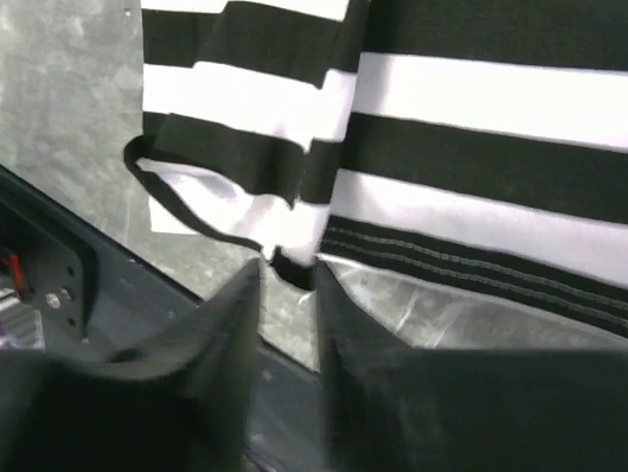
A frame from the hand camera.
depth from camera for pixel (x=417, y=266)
159 mm
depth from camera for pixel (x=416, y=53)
134 mm
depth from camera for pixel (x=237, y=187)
180 mm
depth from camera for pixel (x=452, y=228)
149 mm
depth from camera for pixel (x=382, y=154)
150 mm
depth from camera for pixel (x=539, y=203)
132 mm
